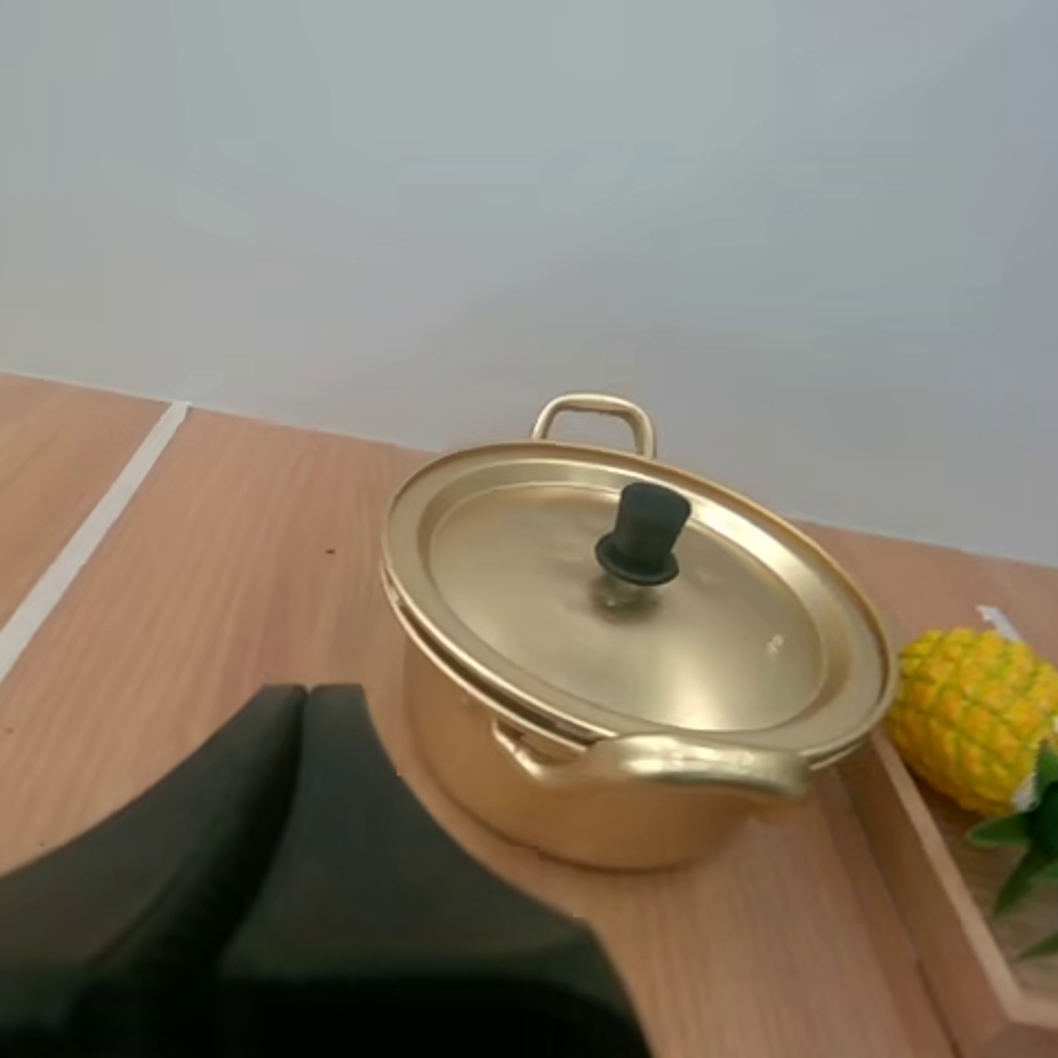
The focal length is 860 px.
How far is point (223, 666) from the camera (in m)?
0.323
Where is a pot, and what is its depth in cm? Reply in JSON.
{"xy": [618, 662], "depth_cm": 24.7}
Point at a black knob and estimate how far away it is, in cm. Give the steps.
Location: (644, 536)
Opposite edges: (629, 580), (661, 486)
Apparent span = √((661 - 629)² + (580 - 486)²) = 99 px
Real span ≈ 3.2 cm
Distance = focal length · real span / apparent span = 860 · 3.2 / 99 = 27.8 cm
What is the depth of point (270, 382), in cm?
48.4
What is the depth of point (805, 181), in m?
0.402
